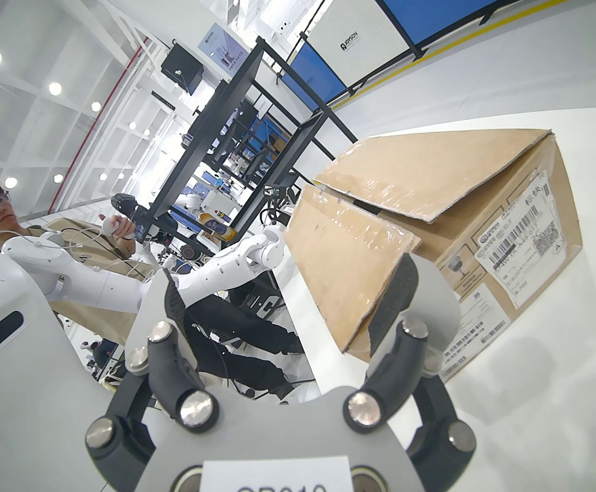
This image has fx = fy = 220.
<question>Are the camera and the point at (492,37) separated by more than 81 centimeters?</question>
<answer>Yes.</answer>
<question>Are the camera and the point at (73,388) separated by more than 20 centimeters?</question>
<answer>Yes.</answer>
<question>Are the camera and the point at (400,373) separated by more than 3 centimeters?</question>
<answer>Yes.</answer>
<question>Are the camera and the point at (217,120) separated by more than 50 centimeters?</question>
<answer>Yes.</answer>
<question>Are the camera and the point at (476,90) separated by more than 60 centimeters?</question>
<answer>Yes.</answer>
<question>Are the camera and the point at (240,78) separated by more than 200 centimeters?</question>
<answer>No.</answer>
